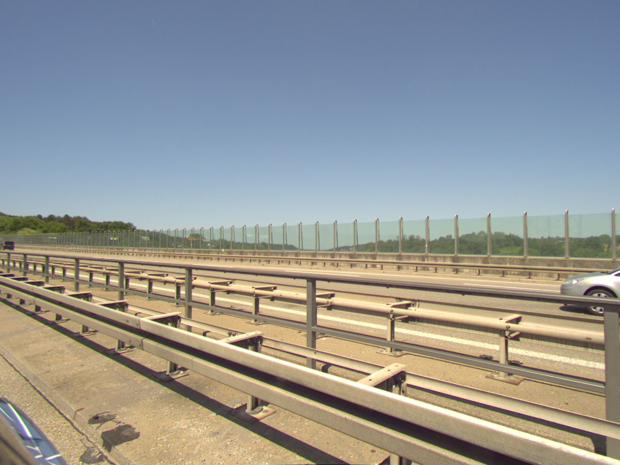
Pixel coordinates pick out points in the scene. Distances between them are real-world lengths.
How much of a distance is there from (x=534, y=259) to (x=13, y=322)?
22.1 metres

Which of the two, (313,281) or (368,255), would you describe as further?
(368,255)

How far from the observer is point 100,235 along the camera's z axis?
66.8 metres

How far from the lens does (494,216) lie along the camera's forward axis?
22.5 metres

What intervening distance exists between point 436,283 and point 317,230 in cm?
1485

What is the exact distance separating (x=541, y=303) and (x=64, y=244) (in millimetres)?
89671

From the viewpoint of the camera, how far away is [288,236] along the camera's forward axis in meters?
34.9

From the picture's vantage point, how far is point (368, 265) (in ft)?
87.6

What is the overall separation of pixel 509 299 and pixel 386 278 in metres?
9.41

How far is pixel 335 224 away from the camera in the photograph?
30488 millimetres

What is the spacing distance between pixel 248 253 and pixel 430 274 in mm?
19894

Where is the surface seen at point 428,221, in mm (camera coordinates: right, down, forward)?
(7817, -731, 25098)

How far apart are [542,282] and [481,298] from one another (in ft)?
30.4

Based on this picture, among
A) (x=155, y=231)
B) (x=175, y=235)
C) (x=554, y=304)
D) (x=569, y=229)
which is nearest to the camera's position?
(x=554, y=304)

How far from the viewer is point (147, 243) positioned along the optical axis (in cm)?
5424

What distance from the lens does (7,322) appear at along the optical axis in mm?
6961

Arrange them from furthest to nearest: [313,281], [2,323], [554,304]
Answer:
[313,281], [554,304], [2,323]

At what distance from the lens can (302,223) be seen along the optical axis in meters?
33.3

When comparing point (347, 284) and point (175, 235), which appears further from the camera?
point (175, 235)

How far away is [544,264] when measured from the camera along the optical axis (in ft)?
66.1

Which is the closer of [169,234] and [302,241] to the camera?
[302,241]

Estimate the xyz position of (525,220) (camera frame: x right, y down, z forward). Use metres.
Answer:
(12.03, -0.64, 20.99)

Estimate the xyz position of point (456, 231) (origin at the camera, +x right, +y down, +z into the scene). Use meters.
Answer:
(9.19, -0.03, 23.78)
